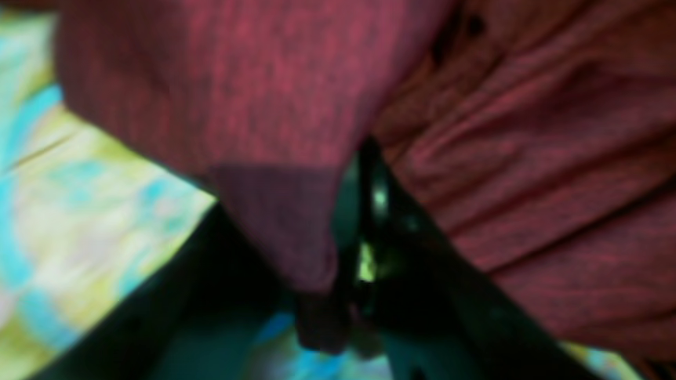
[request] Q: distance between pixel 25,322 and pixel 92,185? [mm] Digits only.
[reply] 34
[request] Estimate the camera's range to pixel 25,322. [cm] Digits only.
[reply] 9.4
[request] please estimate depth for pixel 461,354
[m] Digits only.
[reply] 0.062
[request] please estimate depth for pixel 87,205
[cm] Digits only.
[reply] 9.7
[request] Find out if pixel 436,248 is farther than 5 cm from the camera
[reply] yes
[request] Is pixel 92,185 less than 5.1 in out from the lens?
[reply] yes
